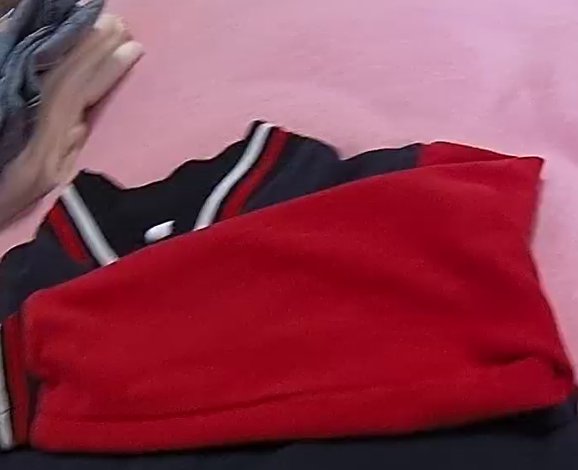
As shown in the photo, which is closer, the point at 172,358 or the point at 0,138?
the point at 172,358

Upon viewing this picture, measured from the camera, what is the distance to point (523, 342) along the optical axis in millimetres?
146

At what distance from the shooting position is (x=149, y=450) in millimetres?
179

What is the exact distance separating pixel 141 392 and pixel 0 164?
10.14 inches

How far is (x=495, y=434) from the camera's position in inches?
5.46

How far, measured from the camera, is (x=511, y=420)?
0.140 m

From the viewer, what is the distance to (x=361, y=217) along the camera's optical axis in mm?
206

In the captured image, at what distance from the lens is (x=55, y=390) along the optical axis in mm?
211

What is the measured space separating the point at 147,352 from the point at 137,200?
112mm

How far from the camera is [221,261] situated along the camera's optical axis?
0.221m

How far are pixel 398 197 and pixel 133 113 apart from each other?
276 millimetres

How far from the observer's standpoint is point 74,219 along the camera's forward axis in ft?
0.899

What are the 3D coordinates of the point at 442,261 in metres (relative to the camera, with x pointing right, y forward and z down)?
(0.055, 0.179, 0.008)

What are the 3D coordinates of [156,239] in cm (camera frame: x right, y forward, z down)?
(-6.9, 26.6, 0.0)

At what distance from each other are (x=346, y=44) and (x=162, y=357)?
0.258m

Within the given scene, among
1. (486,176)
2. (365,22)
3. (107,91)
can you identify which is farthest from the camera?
(107,91)

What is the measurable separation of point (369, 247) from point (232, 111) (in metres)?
0.179

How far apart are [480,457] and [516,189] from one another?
0.368ft

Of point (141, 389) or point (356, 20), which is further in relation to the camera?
point (356, 20)

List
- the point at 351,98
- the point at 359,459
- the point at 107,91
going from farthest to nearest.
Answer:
the point at 107,91, the point at 351,98, the point at 359,459

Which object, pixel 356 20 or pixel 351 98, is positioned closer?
pixel 351 98

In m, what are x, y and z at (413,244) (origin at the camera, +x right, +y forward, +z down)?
(0.046, 0.189, 0.003)

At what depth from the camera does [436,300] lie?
0.173 m
